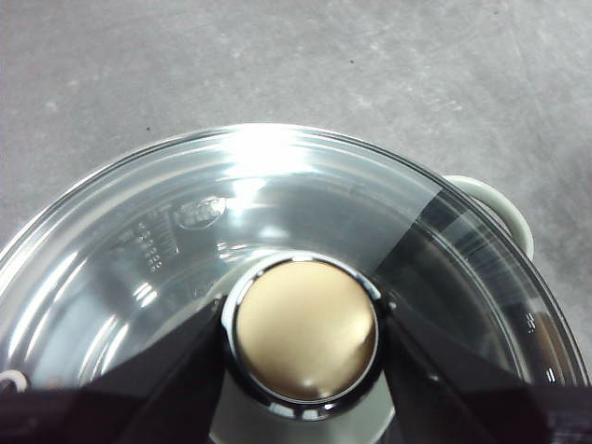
The lid near <184, 241> from point <265, 138>, distance?
About 0.064 meters, straight-line.
Point <166, 298> from point <381, 127>, distance?
About 0.281 meters, straight-line.
Point <280, 326> from point <455, 352>, distance?
About 0.043 meters, straight-line.
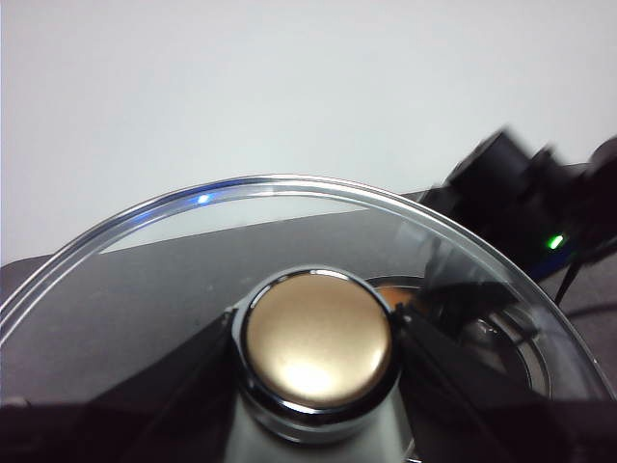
Point <242, 231> from point <365, 38>, distance?
About 0.391 meters, straight-line.
Point <596, 328> from point <70, 157>, distance?
About 0.856 meters, straight-line.
Point <44, 56> from point <54, 61>, distance?
About 0.014 meters, straight-line.
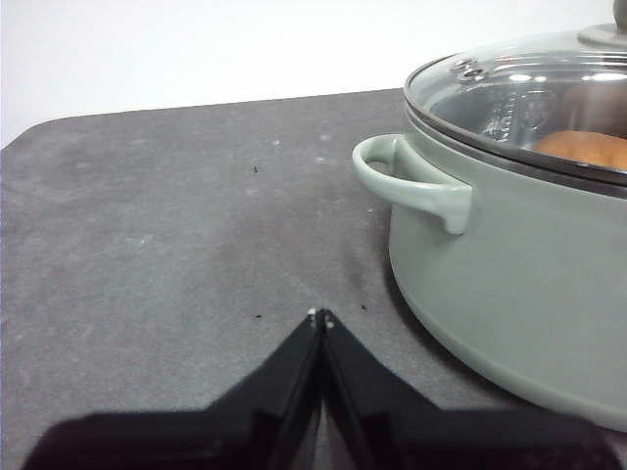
Point <154, 339> from the pot near <509, 265>, distance?
About 0.227 meters, straight-line.
The potato near <588, 149> from point <582, 225>, distance?
About 0.148 meters, straight-line.
Point <512, 324> from point <351, 92>, distance?
About 0.603 meters, straight-line.
